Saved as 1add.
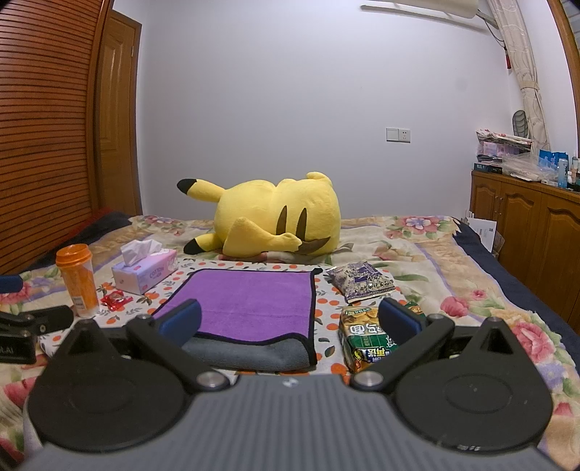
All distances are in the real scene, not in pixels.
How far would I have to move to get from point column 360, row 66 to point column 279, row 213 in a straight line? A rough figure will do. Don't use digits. five feet
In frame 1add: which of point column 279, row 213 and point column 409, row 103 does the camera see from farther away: point column 409, row 103
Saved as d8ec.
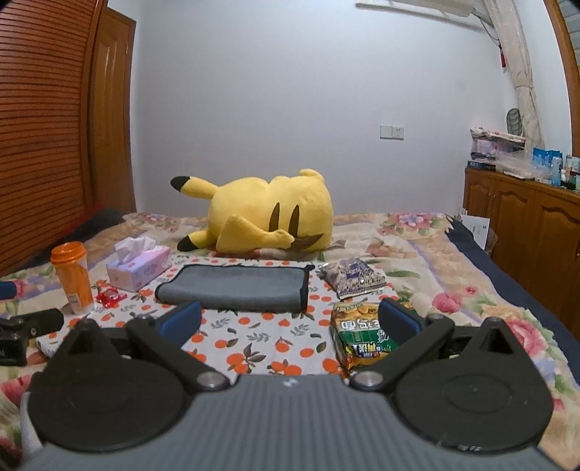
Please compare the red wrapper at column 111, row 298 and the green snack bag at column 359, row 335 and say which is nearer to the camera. the green snack bag
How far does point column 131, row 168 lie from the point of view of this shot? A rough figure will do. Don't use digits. six feet
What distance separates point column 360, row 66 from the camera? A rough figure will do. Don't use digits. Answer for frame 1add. five feet
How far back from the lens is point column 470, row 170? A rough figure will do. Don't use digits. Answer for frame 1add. five feet
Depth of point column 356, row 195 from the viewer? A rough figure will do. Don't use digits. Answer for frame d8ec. six feet
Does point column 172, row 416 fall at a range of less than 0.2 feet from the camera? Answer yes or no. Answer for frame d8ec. yes
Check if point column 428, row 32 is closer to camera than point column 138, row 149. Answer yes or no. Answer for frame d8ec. yes
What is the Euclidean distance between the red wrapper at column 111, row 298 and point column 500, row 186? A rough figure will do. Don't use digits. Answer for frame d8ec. six feet
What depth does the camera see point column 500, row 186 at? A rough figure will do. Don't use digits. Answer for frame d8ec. four feet
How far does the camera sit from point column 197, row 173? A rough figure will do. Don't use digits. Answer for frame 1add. six feet
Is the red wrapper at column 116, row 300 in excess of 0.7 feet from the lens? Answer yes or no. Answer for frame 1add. yes
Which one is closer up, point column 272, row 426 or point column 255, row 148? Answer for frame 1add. point column 272, row 426
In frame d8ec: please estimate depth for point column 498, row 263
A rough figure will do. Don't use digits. four feet
